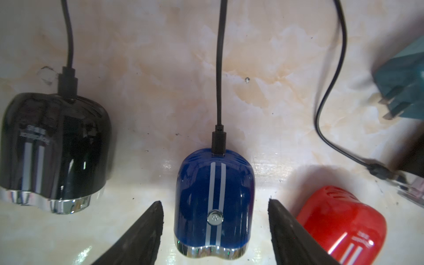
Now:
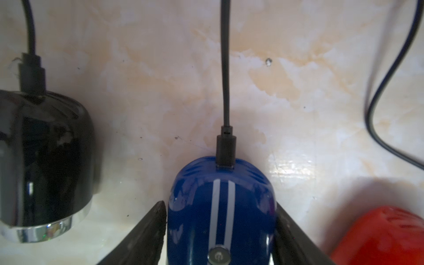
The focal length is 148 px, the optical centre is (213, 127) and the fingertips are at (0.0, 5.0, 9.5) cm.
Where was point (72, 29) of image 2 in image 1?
[96, 46]
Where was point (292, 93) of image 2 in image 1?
[263, 103]
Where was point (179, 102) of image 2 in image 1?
[180, 107]
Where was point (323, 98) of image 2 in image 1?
[285, 107]
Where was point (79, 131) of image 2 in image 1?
[102, 127]
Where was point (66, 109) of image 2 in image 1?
[93, 110]
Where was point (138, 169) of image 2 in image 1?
[144, 159]
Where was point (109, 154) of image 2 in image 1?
[120, 146]
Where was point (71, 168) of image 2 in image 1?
[94, 156]
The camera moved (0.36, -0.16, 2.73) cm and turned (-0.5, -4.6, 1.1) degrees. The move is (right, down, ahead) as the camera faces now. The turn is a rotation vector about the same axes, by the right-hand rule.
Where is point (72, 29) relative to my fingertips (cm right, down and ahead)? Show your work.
Match in image 1: (96, 46)
Lens distortion: small
With the camera's turn undone = (96, 46) rotated by (0.5, 4.6, -1.1) degrees = (112, 51)
Shift in x = 112 - 72 = 40 px
Pixels from centre = 112 - 213 = -101 px
Depth = (focal length * move right - pixels from centre * move ahead) / shift = (148 * 0.36 - (-101) * 2.73) / 40 = (53.28 - (-275.73)) / 40 = 329.01 / 40 = 8.2 cm
Right of the camera ≈ -7.9 cm
Down from the camera ≈ -5.2 cm
Offset = (right, down, depth) - fingertips = (-7.9, -5.2, 8.2) - (0.0, 5.0, 9.5) = (-7.9, -10.2, -1.3) cm
Between the fingers? no
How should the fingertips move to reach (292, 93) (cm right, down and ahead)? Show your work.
Match in image 1: (263, 103)
Lens distortion: small, but non-square pixels can throw off triangulation
Depth by eye ≈ 8.2 cm
Right of the camera = (x - centre x) * depth / focal length = (292 - 213) * 8.2 / 148 = 4.4 cm
Down from the camera = (y - centre y) * depth / focal length = (93 - 127) * 8.2 / 148 = -1.9 cm
Offset = (right, down, depth) - fingertips = (4.4, -1.9, 8.2) - (0.0, 5.0, 9.5) = (4.4, -6.9, -1.3) cm
Between the fingers? no
